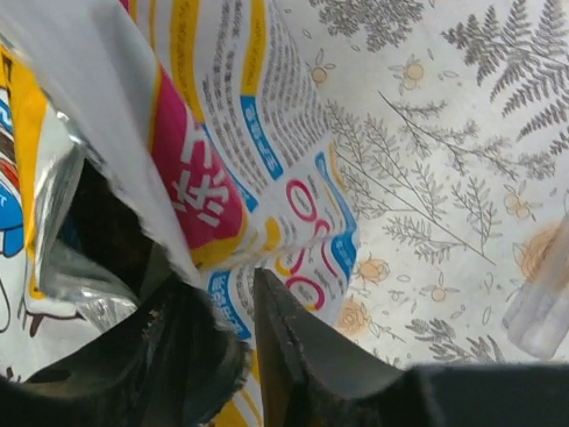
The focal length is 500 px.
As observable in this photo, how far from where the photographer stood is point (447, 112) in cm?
33.9

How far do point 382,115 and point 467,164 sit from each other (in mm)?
64

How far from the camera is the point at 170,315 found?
103 mm

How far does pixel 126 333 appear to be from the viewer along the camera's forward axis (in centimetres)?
9.0

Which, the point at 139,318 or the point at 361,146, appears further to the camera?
the point at 361,146

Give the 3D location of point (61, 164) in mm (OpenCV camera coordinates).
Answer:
(-49, -11, 106)

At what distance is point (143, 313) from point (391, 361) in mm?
298

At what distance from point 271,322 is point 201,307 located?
34 millimetres

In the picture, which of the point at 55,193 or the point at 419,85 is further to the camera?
the point at 419,85

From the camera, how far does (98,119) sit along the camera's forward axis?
9.5 centimetres

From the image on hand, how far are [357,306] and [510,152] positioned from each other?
0.464 ft

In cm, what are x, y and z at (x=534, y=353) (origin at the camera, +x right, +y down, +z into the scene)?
(16.5, 9.3, 35.5)

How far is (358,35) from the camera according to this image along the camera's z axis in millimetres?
333

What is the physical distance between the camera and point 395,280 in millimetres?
358

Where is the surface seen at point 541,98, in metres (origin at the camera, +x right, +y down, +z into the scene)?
(0.160, -0.072, 0.335)

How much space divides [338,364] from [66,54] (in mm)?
75

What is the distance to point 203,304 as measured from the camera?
0.130 m

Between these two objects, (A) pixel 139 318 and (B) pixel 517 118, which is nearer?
(A) pixel 139 318

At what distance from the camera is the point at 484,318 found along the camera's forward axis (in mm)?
360

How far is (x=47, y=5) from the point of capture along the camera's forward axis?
0.301 feet

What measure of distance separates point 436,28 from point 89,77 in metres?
0.285
